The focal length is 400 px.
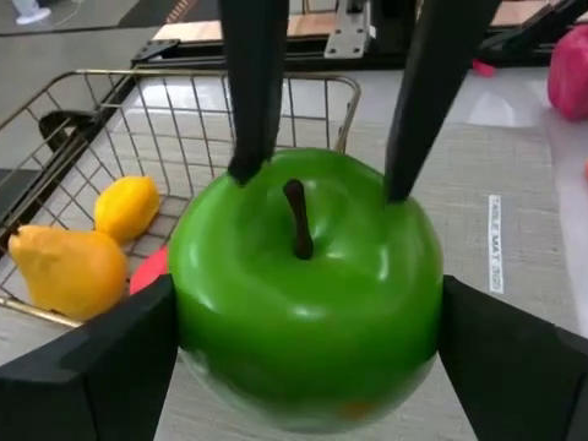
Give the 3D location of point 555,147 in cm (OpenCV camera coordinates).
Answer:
(24.3, -6.8, 38.1)

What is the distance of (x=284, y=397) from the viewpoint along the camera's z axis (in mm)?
87

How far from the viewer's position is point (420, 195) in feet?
1.188

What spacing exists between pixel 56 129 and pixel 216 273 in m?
0.497

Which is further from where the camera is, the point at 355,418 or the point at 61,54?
the point at 61,54

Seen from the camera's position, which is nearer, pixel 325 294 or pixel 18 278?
pixel 325 294

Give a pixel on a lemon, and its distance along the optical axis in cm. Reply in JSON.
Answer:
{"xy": [128, 205], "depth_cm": 35.2}

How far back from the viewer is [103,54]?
259.7 cm

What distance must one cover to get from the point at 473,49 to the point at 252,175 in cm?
5.1

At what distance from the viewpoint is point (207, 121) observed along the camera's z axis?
0.476 m

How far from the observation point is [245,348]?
8.5cm

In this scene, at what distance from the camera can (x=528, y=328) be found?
0.076 m

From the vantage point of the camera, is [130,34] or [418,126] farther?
[130,34]

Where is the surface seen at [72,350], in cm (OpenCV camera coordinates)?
(-3.6, 2.2, 6.3)

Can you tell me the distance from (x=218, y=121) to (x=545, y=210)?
1.133 feet

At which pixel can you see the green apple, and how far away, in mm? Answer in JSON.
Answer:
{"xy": [303, 284], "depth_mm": 88}

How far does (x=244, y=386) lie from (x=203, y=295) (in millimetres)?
22

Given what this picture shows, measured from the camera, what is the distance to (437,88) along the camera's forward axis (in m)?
0.079

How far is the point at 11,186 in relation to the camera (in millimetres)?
447

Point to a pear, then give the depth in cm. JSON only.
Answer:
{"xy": [69, 270], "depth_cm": 27.7}
